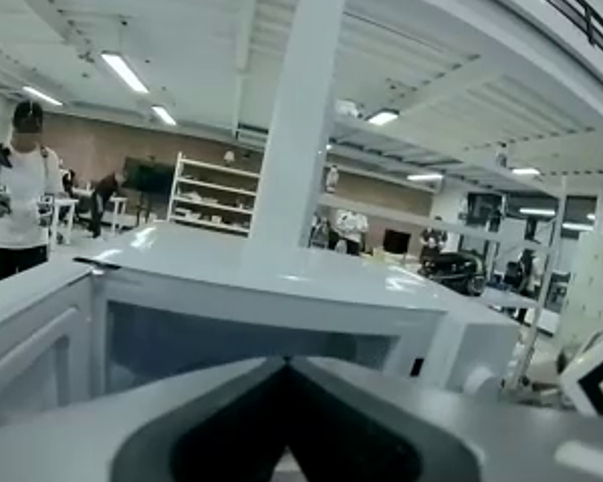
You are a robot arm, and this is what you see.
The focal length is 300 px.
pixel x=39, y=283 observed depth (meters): 0.15
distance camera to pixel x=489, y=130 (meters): 3.46
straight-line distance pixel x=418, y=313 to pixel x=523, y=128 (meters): 4.04
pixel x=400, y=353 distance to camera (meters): 0.29
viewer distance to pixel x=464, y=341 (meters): 0.27
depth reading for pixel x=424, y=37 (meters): 1.96
